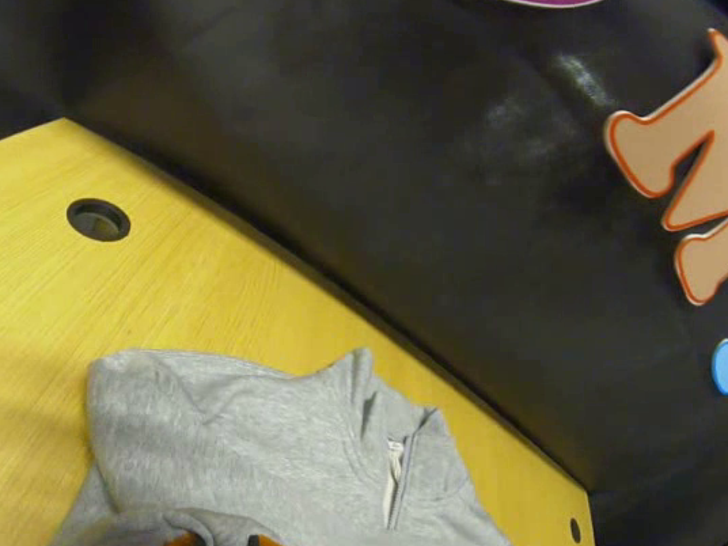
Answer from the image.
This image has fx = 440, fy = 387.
From the viewpoint of this photo, pixel (x=103, y=250) is 281 millimetres away.
Pixel (x=398, y=46) and pixel (x=257, y=178) are 167 millimetres apart.
Pixel (x=125, y=264) is at a depth of 287 millimetres.
Of pixel (x=188, y=352) and pixel (x=524, y=281), the camera is closer to pixel (x=188, y=352).
Checking pixel (x=257, y=178) against pixel (x=398, y=46), the one with less depth is pixel (x=398, y=46).
